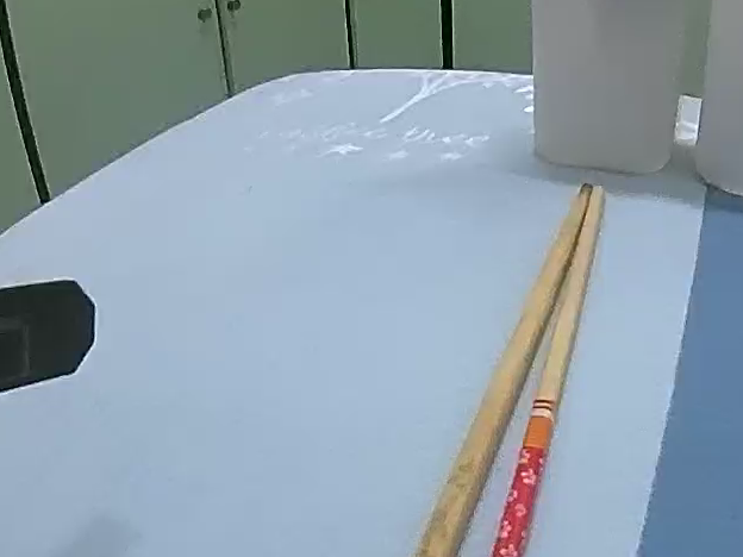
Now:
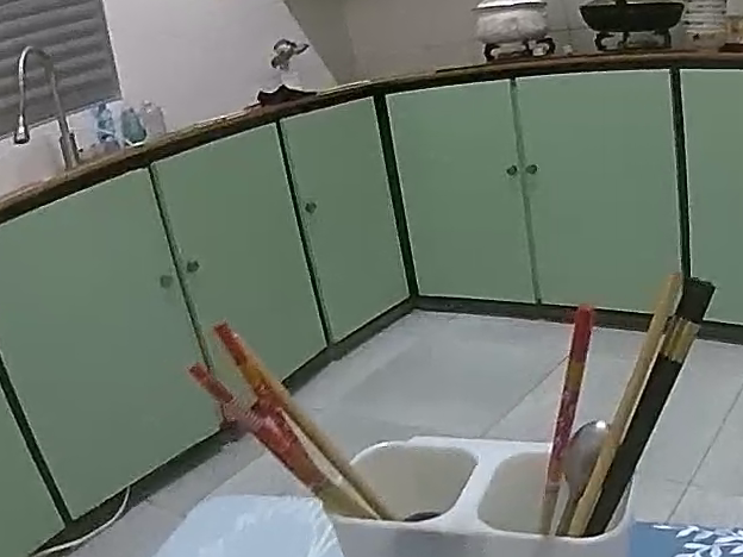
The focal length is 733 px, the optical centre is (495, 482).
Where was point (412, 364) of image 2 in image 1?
hidden
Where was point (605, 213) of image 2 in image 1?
hidden
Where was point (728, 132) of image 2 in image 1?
out of view
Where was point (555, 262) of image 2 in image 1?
hidden
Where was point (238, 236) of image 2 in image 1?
out of view
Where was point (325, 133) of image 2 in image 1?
out of view
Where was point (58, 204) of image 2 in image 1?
out of view
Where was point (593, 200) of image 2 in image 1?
hidden
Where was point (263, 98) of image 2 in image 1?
out of view
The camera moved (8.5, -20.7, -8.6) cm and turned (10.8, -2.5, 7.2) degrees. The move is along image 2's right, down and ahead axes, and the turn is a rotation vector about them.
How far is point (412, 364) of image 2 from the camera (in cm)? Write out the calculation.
Match in image 1: hidden, so can't triangulate
Estimated depth: about 206.0 cm
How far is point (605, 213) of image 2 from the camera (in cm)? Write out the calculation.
Match in image 1: hidden, so can't triangulate
Estimated depth: about 189.7 cm
